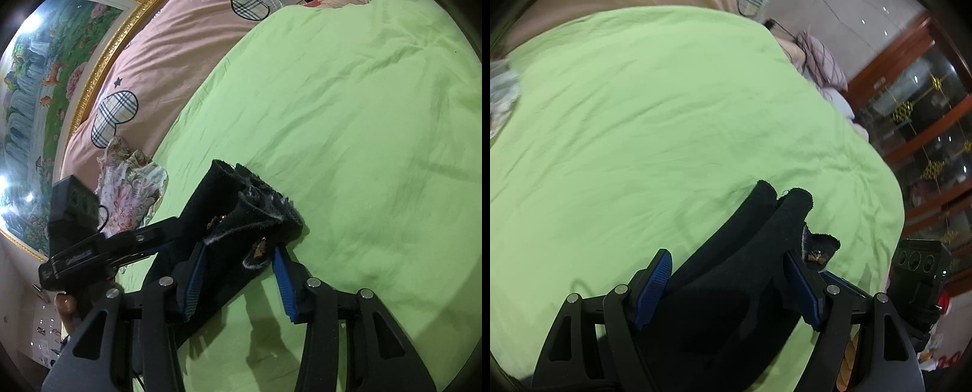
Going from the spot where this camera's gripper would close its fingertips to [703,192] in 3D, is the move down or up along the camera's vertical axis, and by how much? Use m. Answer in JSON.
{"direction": "up", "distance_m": 0.044}

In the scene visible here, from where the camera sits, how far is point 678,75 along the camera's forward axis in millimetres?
202

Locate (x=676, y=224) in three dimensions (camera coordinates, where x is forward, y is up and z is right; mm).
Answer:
(142, -17, -40)

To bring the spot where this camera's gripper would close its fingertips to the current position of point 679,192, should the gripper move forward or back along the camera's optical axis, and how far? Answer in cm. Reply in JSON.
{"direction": "forward", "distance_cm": 2.5}

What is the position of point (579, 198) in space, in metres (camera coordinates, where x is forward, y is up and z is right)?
(0.117, 0.003, -0.121)

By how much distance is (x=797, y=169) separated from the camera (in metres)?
0.222

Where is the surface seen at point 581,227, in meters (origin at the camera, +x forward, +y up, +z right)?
(0.108, -0.019, -0.110)

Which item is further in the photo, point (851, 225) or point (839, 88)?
point (839, 88)

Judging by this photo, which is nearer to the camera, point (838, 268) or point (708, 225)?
point (708, 225)

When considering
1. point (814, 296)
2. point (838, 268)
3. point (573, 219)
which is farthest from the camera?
point (838, 268)

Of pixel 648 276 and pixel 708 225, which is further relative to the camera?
pixel 708 225

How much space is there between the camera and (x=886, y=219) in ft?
0.888

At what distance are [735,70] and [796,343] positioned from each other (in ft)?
1.285

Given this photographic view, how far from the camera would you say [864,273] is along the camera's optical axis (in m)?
0.206

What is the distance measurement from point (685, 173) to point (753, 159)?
3.06 inches

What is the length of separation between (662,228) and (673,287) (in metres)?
0.046

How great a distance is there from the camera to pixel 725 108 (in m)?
0.215

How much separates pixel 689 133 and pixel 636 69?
131 millimetres

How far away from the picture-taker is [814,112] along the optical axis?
314 millimetres

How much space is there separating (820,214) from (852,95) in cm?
181.6

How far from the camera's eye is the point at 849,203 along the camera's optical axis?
242 mm

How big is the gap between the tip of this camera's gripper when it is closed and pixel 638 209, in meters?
0.074

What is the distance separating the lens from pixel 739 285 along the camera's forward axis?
11.8cm

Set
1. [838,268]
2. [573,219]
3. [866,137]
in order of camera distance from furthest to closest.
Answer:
[866,137] → [838,268] → [573,219]

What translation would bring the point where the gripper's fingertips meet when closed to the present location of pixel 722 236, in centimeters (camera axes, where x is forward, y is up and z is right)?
(1.5, 0.8, -0.4)

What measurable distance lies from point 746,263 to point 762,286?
2.1 centimetres

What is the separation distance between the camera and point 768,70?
1.028 feet
